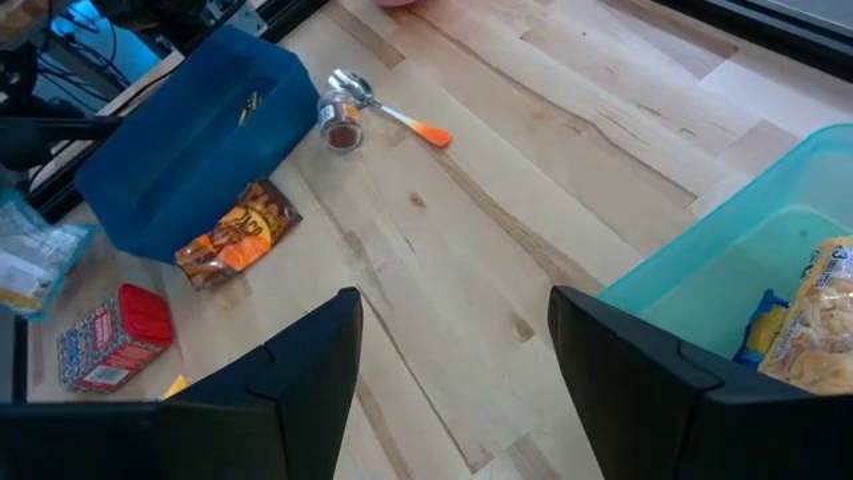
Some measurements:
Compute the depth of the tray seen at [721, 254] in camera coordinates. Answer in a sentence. The tray seen at [721, 254] lies at roughly 0.272 metres from the camera.
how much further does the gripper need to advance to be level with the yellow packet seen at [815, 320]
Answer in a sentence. Along the gripper's pointing direction, the yellow packet seen at [815, 320] lies ahead of the fingertips by 0.066 metres.
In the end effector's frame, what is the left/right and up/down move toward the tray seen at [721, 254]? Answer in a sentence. To center the tray seen at [721, 254] on the tool axis, the gripper moves 0.177 metres to the right and 0.049 metres down.
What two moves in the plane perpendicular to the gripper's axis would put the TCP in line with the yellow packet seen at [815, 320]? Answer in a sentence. Along its own axes, the gripper should go toward the yellow packet seen at [815, 320] by 0.159 metres to the right and 0.043 metres down.
